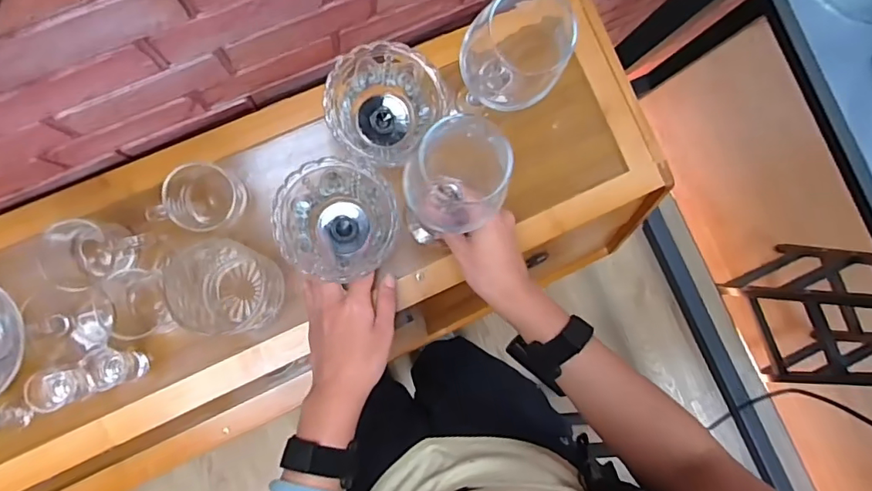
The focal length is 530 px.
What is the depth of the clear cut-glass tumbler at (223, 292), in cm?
47.5
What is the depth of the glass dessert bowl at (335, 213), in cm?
44.7
